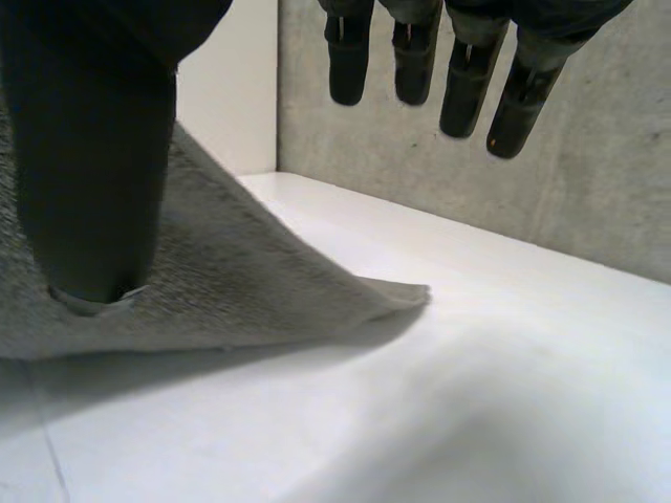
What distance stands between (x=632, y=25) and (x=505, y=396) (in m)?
0.42

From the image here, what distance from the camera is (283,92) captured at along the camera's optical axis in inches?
34.52

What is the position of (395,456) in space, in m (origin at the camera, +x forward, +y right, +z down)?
(0.207, 0.032, 0.105)

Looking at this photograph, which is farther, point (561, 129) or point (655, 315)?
point (561, 129)

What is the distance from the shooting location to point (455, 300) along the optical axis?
0.37 m

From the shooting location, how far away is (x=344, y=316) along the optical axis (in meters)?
0.30

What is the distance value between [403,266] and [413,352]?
6.23 inches

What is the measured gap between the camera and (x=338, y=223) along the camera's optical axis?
568 millimetres

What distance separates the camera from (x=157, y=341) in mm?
254

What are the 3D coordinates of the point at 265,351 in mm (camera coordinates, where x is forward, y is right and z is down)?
(283, -45, 71)

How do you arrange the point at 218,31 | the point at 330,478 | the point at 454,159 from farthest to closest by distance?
the point at 218,31 → the point at 454,159 → the point at 330,478

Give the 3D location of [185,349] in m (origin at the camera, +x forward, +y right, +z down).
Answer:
(0.274, -0.098, 0.067)

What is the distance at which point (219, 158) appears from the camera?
824mm

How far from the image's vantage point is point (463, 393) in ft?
0.83

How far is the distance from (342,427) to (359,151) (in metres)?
0.59

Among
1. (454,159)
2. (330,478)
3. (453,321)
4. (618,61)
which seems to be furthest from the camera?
(454,159)

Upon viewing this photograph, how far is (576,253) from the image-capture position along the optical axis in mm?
513

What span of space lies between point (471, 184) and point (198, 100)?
1.683 ft

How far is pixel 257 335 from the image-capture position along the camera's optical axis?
0.28 m

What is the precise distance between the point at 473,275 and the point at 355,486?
28.9cm

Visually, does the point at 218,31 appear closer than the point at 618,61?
No

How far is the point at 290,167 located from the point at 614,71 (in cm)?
61.1

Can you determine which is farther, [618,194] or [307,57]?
[307,57]
